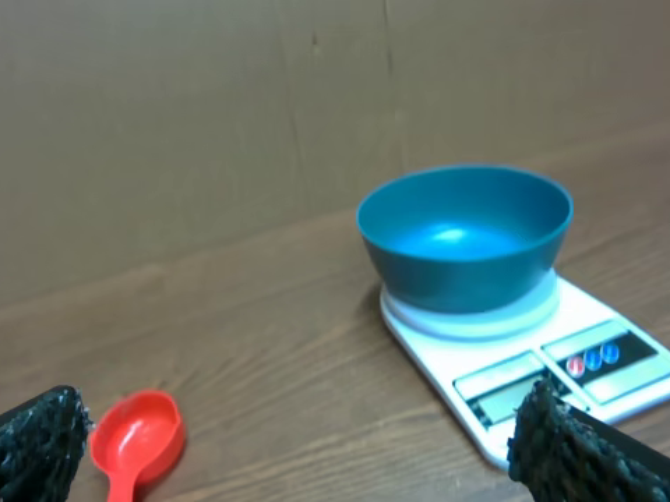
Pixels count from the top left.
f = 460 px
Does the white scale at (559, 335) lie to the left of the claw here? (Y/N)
N.
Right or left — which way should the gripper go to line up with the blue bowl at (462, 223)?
Right.
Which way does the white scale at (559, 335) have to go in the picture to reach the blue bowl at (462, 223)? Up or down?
Up.
